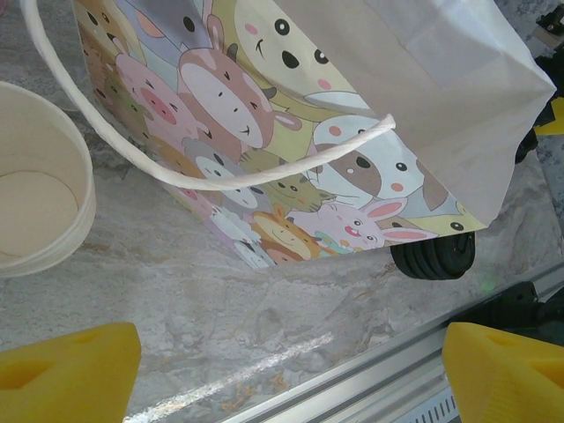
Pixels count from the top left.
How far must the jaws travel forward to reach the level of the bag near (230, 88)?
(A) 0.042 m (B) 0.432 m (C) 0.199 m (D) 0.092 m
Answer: (D)
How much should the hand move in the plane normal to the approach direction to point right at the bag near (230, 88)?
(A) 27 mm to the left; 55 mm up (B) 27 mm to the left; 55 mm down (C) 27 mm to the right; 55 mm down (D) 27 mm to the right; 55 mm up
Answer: (A)
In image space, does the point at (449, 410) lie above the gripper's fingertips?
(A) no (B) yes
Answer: (A)
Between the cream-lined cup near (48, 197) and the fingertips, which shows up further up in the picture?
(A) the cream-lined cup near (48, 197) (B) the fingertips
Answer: (A)
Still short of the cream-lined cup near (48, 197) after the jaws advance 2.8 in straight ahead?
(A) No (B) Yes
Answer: (B)
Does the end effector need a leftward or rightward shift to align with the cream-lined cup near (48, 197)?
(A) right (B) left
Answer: (B)
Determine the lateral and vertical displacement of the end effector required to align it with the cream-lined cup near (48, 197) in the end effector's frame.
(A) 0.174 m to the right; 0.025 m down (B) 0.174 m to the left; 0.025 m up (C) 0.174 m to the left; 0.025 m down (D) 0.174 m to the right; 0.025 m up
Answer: (C)
